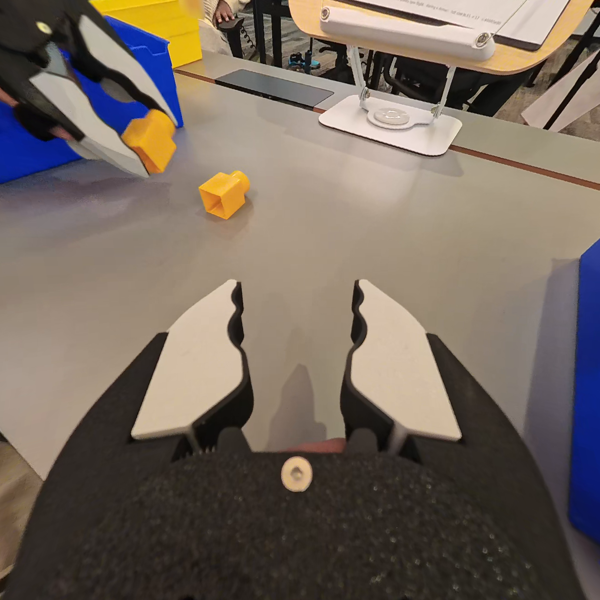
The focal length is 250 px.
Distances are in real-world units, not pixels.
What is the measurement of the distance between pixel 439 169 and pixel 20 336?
0.516 metres

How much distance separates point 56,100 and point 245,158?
0.218m

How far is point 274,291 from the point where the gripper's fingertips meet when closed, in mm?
99

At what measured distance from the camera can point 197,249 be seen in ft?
0.882

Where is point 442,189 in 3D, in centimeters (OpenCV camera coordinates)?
(19.5, -15.1, 34.3)

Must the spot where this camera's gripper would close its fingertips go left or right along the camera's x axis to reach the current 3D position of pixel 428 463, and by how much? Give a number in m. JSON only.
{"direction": "right", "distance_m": 0.028}

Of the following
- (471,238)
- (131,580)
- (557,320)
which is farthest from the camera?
(471,238)

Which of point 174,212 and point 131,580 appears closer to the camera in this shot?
point 131,580

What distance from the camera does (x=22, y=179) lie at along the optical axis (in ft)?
1.084

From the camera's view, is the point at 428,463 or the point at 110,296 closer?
the point at 428,463

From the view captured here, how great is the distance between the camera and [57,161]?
1.130 ft

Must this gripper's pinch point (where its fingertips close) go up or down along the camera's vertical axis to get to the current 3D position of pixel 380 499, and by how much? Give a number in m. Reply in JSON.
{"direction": "down", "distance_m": 0.046}

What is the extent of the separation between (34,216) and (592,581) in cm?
54.9

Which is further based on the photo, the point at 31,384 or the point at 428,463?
the point at 31,384

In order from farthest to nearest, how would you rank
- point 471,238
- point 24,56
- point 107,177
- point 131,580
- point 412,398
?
1. point 107,177
2. point 471,238
3. point 24,56
4. point 412,398
5. point 131,580

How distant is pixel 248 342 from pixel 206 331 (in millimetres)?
123

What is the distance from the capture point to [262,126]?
1.439 feet

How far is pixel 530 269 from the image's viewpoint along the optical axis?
0.864 ft

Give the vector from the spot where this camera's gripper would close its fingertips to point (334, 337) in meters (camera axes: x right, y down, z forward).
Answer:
(0.030, 0.041, 0.071)

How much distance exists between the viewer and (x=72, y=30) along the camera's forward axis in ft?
0.676

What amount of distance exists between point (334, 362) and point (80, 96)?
301 mm

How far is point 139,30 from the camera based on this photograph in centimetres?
37.8

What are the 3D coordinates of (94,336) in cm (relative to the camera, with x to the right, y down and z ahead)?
(-17.1, 3.0, 20.9)

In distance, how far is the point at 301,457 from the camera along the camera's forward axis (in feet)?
0.171

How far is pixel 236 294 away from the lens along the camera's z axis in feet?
0.375

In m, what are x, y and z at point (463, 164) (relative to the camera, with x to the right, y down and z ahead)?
(0.247, -0.205, 0.381)

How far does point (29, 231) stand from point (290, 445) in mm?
353
